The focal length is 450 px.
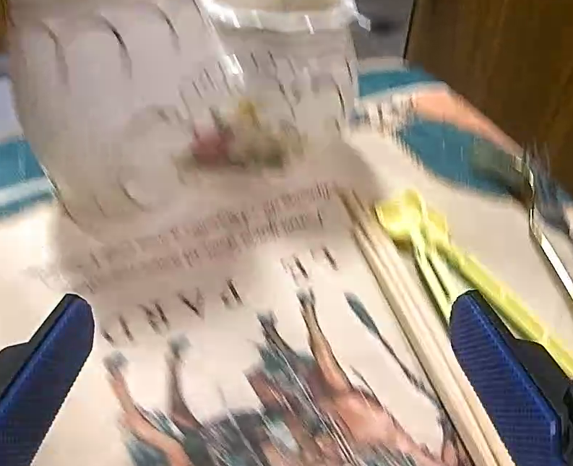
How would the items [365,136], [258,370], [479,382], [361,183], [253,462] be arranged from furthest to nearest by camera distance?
[365,136] > [361,183] > [258,370] > [253,462] > [479,382]

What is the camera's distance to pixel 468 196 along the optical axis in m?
0.25

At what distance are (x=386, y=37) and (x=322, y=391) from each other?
73.0 cm

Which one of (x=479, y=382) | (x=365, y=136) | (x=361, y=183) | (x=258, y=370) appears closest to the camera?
(x=479, y=382)

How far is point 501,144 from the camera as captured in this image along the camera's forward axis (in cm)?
29.1

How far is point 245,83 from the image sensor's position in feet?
0.60

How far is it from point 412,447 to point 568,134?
1.643 ft

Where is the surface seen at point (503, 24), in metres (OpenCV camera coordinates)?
(0.303, -0.275, 0.511)

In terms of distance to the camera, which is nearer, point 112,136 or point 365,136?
point 112,136

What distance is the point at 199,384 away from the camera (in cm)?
16.2

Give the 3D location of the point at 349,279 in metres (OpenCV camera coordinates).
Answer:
(0.029, 0.022, 0.205)

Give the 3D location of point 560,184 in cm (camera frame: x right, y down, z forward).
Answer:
(37.2, -5.4, 51.9)

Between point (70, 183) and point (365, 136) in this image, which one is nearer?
point (70, 183)

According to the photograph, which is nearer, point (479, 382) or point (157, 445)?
point (479, 382)

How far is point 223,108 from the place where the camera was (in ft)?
0.61

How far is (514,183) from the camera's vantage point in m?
0.26

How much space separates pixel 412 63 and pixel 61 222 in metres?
0.66

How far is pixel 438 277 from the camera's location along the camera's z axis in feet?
0.66

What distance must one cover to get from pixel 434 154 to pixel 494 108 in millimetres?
394

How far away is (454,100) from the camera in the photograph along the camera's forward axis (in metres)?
0.32

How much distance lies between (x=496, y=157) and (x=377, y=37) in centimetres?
58.3

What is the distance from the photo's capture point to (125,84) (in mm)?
148

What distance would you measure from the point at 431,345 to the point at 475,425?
4.1 centimetres
